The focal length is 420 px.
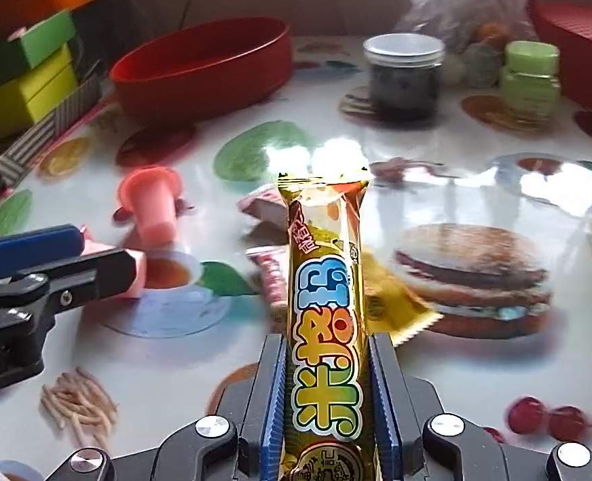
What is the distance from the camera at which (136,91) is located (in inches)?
15.10

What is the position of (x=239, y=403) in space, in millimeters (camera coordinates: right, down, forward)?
(-13, 37, 89)

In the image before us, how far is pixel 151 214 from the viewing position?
26.1 cm

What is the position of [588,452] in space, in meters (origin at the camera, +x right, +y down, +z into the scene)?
(0.056, 0.042, 0.059)

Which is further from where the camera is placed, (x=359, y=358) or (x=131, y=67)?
(x=131, y=67)

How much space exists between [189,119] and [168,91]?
0.036 metres

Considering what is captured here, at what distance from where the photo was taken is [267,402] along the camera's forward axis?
88mm

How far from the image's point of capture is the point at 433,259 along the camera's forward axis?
0.228m

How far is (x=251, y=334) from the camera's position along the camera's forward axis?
0.695ft

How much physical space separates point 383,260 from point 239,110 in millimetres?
244

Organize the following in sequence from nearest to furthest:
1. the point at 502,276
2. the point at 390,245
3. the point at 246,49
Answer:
the point at 502,276, the point at 390,245, the point at 246,49

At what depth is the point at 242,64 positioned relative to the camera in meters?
0.377

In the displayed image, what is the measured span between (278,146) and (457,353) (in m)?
0.225

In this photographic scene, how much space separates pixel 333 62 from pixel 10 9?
0.489 m

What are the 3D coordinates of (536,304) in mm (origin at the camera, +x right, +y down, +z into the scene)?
(126, 34, 192)

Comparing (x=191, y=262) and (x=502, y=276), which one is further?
(x=191, y=262)

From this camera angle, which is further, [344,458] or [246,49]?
[246,49]

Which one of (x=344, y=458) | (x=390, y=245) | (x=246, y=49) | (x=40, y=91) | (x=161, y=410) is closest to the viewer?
(x=344, y=458)

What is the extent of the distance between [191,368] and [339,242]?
11.8 centimetres

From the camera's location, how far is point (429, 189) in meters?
0.272

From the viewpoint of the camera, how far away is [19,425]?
18.5 centimetres

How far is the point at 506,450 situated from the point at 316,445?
44 millimetres

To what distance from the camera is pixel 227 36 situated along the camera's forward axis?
517mm
